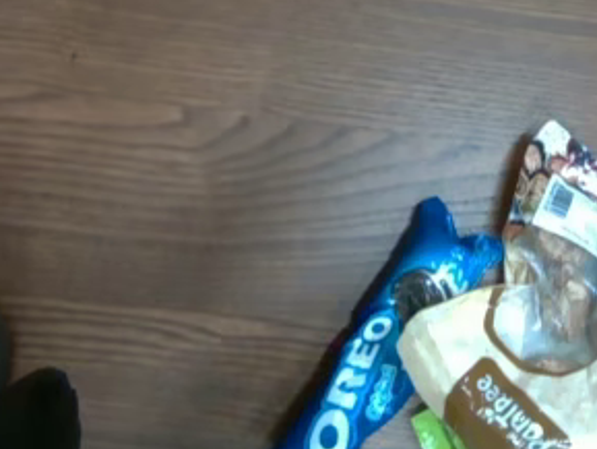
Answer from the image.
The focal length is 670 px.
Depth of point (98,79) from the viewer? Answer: About 44 centimeters
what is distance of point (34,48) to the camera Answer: About 44 centimeters
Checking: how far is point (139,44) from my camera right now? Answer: About 44 centimeters
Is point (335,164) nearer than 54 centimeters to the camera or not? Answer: Yes
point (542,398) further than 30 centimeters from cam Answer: Yes
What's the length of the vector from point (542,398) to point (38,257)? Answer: About 31 centimeters
